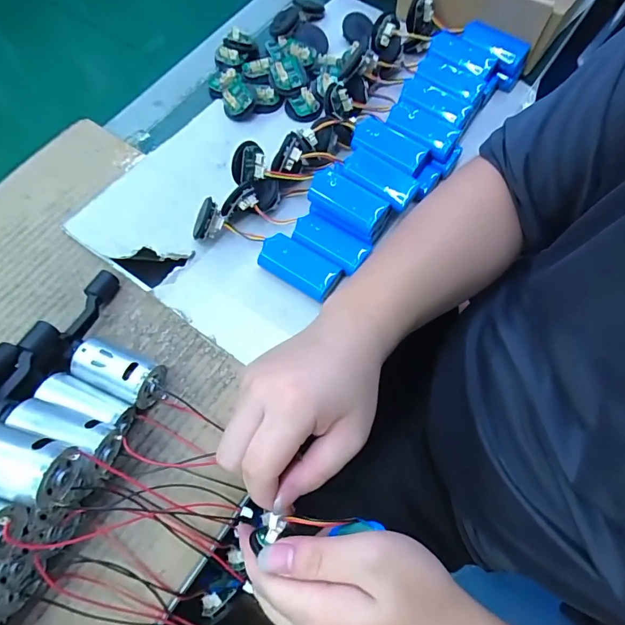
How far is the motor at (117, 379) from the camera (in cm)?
31.6
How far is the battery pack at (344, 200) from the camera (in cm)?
36.9
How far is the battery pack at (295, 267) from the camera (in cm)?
35.7
